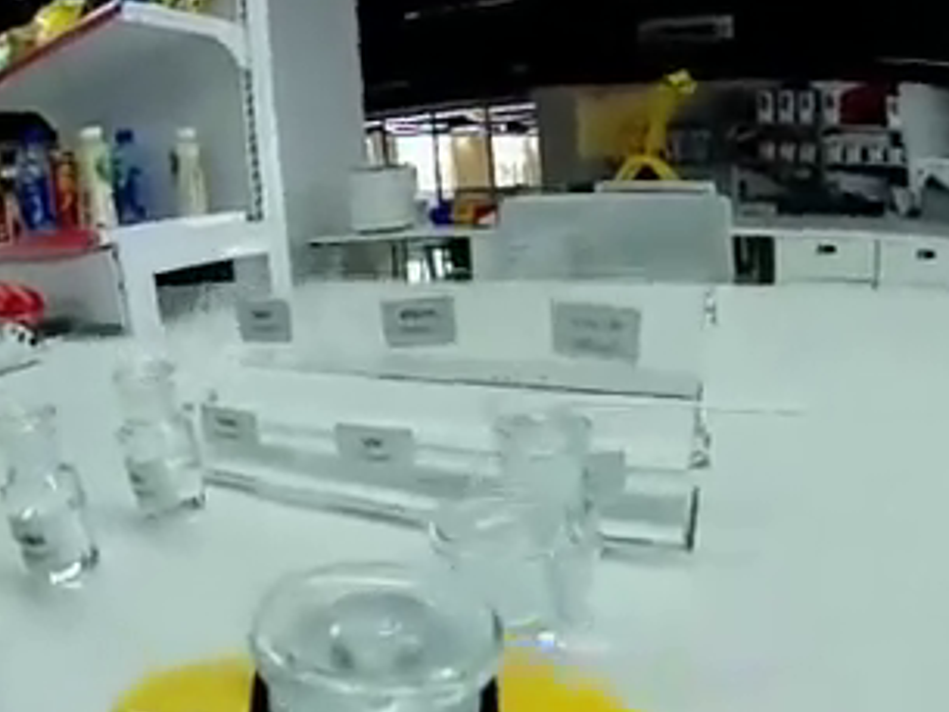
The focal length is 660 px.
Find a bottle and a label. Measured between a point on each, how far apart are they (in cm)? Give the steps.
Bottle: at (38, 489), depth: about 29.5 cm
Label: at (586, 328), depth: about 34.5 cm
Offset across the image: about 29.6 cm
Depth offset = 34.5 - 29.5 = 5.0 cm
Straight-line distance = sqrt(offset across the image^2 + depth offset^2) = sqrt(29.6^2 + 5.0^2) = 30.0 cm
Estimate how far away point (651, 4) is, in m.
4.590
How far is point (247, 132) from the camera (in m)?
1.182
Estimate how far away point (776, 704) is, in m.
0.179
